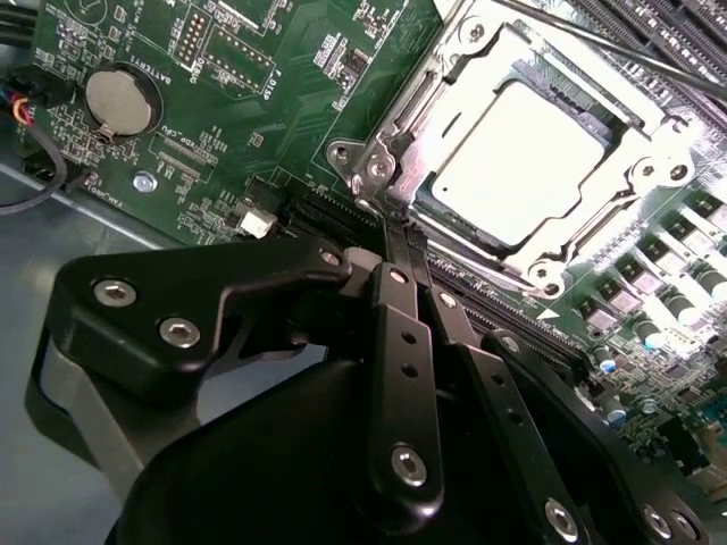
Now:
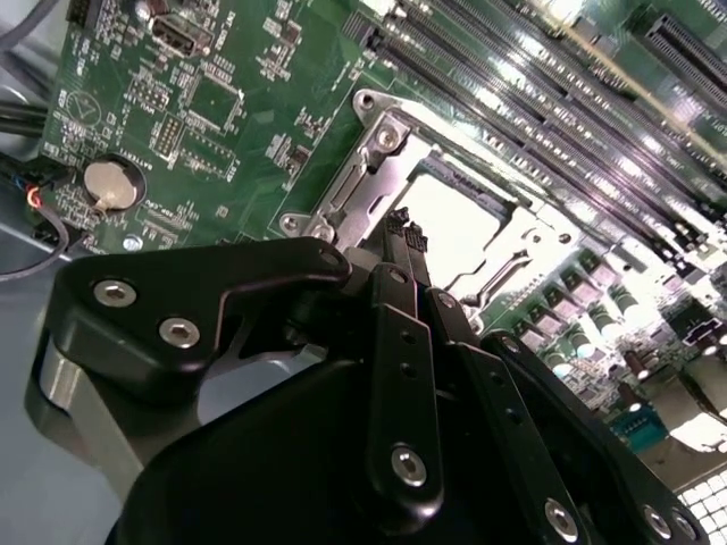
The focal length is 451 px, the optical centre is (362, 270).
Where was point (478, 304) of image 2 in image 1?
[563, 259]
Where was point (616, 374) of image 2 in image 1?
[715, 347]
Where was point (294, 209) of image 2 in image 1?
[346, 135]
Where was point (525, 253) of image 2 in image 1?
[629, 192]
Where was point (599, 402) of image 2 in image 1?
[689, 381]
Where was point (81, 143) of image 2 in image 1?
[82, 49]
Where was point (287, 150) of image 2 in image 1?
[342, 56]
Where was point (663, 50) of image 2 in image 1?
out of view
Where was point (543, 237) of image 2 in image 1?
[657, 169]
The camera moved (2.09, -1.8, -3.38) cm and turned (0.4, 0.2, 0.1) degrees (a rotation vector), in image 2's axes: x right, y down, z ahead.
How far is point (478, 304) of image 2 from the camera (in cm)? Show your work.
Match in image 1: (563, 259)
Lens distortion: small
With the camera's turn undone = (563, 259) rotated by (-0.4, -0.2, -0.1) degrees = (561, 262)
Shift in x = 561 - 478 = 83 px
Pixels from centre = 561 - 362 = 199 px
Depth = (focal length · move right - pixels from centre · move ahead) / shift = (451 · 2.09 - 199 · (-3.38)) / 83 = (942.59 - (-672.62)) / 83 = 1615.21 / 83 = 19.5 cm
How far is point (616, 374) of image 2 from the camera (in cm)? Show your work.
Match in image 1: (715, 347)
Lens distortion: small
With the camera's turn undone = (715, 347) rotated by (-0.4, -0.2, -0.1) degrees = (713, 349)
Shift in x = 713 - 616 = 97 px
Pixels from centre = 713 - 362 = 351 px
Depth = (focal length · move right - pixels from centre · move ahead) / shift = (451 · 2.09 - 351 · (-3.38)) / 97 = (942.59 - (-1186.38)) / 97 = 2128.97 / 97 = 21.9 cm
